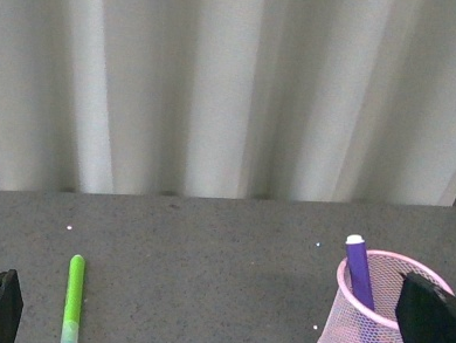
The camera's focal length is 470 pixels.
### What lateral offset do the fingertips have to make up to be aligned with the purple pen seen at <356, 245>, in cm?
right: 15.0

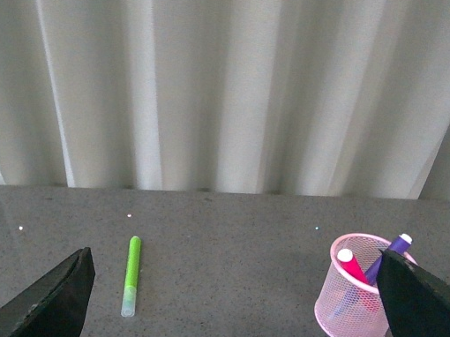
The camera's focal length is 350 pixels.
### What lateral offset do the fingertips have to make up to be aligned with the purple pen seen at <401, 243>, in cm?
right: 18.3

